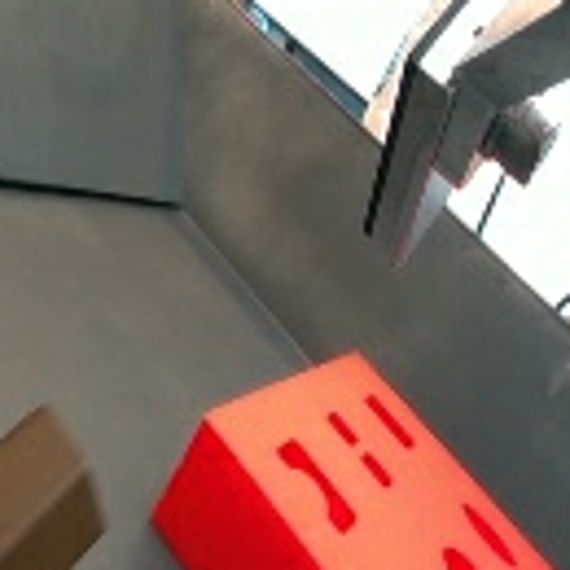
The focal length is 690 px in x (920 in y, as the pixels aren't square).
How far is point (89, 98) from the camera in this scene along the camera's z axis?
529mm

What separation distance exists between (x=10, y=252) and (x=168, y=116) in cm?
27.0

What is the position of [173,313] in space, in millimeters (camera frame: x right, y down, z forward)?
(-80, 15, 489)

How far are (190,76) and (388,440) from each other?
0.352 metres

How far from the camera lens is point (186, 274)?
0.552m

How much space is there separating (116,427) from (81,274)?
11.0 cm

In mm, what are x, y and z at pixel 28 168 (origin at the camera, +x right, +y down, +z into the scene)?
(-179, -60, 459)

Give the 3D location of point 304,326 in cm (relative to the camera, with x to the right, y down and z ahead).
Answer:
(1.6, 2.6, 60.8)

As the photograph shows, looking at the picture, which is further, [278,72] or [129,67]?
[278,72]

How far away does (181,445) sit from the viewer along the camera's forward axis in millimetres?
388

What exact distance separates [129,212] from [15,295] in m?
0.194

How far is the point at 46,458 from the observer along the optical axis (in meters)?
0.168

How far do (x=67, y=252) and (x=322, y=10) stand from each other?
2097 millimetres

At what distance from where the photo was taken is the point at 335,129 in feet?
2.036

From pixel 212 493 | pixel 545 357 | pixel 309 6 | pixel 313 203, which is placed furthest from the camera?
pixel 309 6

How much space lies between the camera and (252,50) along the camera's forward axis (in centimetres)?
64.9

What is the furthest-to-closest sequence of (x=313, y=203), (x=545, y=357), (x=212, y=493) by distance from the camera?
(x=313, y=203) > (x=545, y=357) > (x=212, y=493)

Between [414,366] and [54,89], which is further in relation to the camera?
[414,366]

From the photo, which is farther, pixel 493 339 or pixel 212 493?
pixel 493 339

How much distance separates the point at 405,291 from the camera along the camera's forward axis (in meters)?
0.590

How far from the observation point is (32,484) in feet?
0.538

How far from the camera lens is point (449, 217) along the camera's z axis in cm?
58.5

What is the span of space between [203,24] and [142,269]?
0.247m
